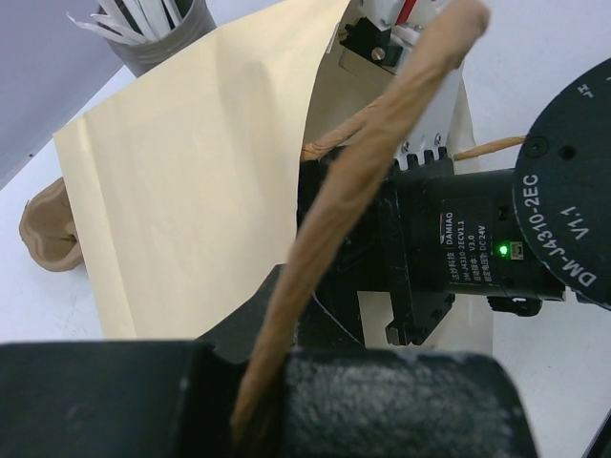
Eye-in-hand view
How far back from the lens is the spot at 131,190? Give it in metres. 0.232
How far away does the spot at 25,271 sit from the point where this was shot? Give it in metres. 0.461
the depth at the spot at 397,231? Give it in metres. 0.163
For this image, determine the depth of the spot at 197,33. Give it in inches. 14.0
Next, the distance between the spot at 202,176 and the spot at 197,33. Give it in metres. 0.228
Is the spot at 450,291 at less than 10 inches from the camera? yes
